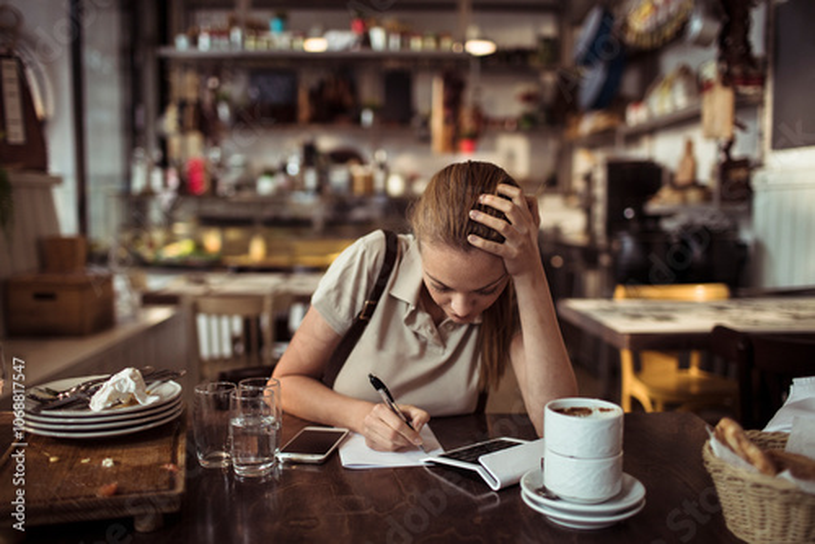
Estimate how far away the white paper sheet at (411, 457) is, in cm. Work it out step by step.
Edge pixels: (338, 456), (439, 444)
Physical size ≈ 18.3 cm
Size in pixels = √((439 - 338)² + (456 - 444)²) = 102 px
Focal length ≈ 700 px
Depth = focal length · physical size / size in pixels = 700 · 18.3 / 102 = 125.6 cm
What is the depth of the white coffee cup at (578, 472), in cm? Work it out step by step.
Edge pixels: (542, 475), (622, 477)
Physical size ≈ 11.5 cm
Size in pixels = √((622 - 542)² + (477 - 475)²) = 80 px
Depth = focal length · physical size / size in pixels = 700 · 11.5 / 80 = 100.6 cm
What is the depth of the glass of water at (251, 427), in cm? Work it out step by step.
Edge pixels: (253, 387), (253, 477)
Physical size ≈ 15.4 cm
Size in pixels = 477 - 387 = 90 px
Depth = focal length · physical size / size in pixels = 700 · 15.4 / 90 = 119.8 cm
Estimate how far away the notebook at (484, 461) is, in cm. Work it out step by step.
Edge pixels: (425, 464), (539, 439)
Physical size ≈ 19.9 cm
Size in pixels = √((539 - 425)² + (464 - 439)²) = 117 px
Depth = focal length · physical size / size in pixels = 700 · 19.9 / 117 = 119.1 cm
